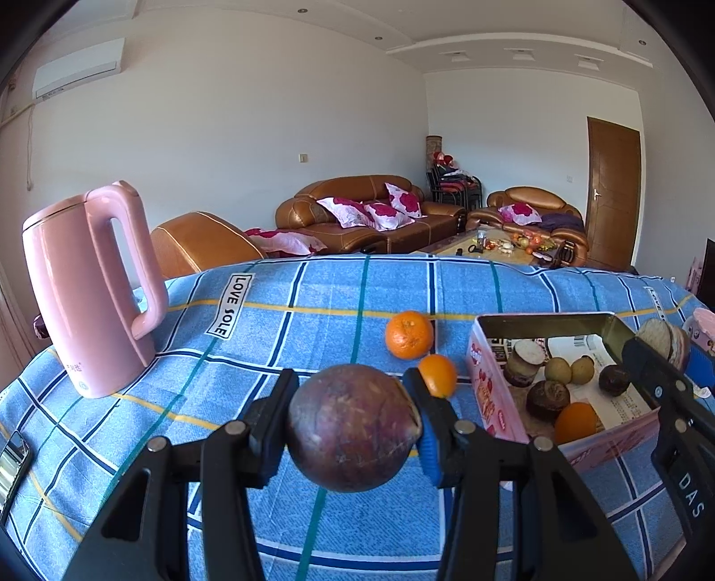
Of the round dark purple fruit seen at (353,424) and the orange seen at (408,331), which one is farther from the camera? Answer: the orange
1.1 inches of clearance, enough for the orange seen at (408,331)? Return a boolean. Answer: false
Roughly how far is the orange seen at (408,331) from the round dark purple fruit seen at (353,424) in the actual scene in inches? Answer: 6.8 inches
